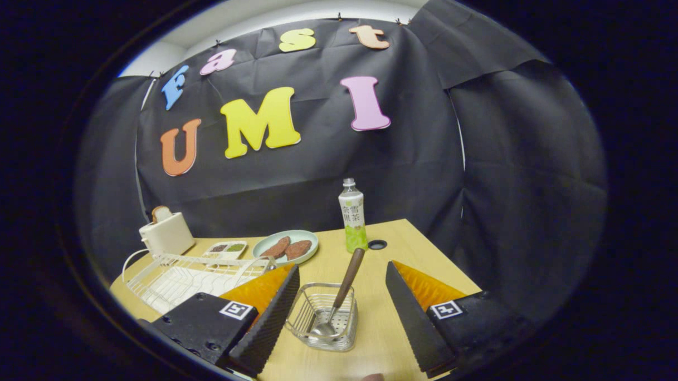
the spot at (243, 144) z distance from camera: 664 millimeters.
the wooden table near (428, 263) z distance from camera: 321 millimeters.
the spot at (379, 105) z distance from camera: 667 millimeters.
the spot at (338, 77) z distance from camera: 646 millimeters.
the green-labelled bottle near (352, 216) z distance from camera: 419 millimeters.
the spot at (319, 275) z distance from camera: 351 millimeters.
